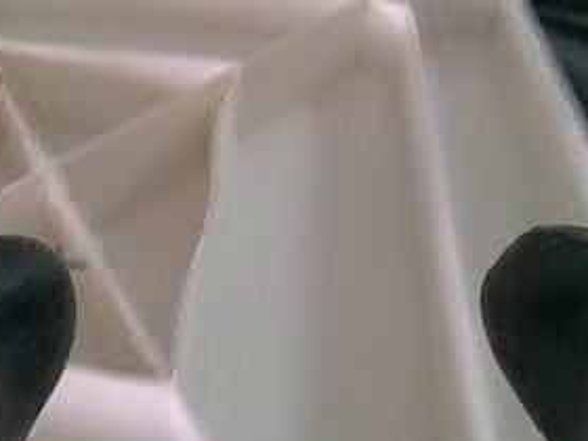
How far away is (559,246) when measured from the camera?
3.68 inches

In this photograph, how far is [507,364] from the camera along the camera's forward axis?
0.102 metres

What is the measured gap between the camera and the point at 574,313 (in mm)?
87

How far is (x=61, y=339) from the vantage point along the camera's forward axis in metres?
0.098

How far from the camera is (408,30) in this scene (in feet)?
1.148
